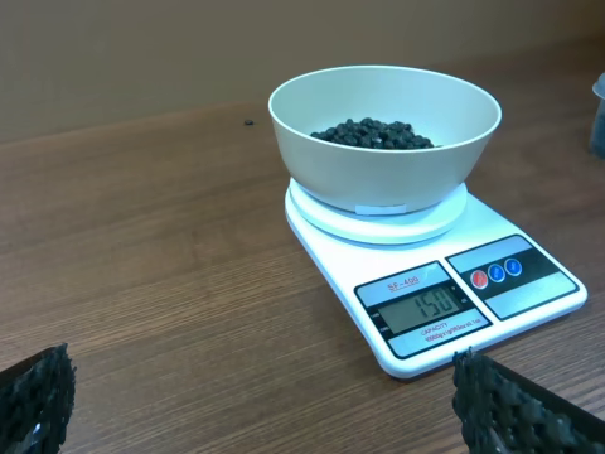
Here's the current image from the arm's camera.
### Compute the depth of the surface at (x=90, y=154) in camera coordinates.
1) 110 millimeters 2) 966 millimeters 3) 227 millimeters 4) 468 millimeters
4) 468 millimeters

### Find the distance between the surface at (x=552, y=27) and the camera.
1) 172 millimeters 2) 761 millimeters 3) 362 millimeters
2) 761 millimeters

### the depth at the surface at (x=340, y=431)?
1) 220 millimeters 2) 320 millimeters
1) 220 millimeters

